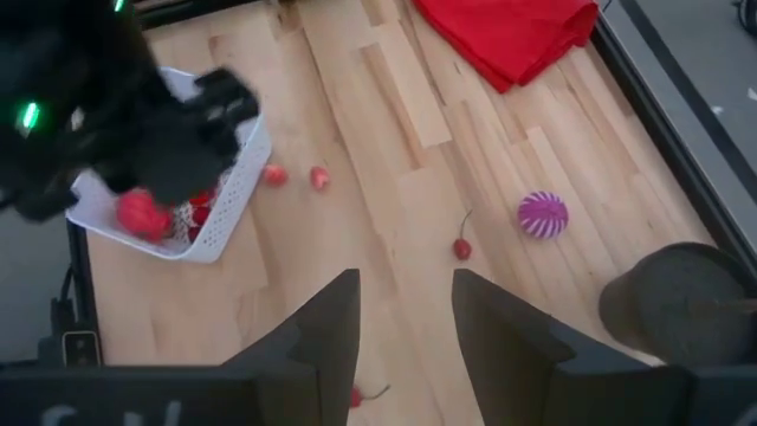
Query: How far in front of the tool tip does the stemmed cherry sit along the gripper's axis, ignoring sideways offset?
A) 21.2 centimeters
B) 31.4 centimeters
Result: B
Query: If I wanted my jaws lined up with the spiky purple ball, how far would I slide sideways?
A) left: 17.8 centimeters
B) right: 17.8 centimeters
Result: B
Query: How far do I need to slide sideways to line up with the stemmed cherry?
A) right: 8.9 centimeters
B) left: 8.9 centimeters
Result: A
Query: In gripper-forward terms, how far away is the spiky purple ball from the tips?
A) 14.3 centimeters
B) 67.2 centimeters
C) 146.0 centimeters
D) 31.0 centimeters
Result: D
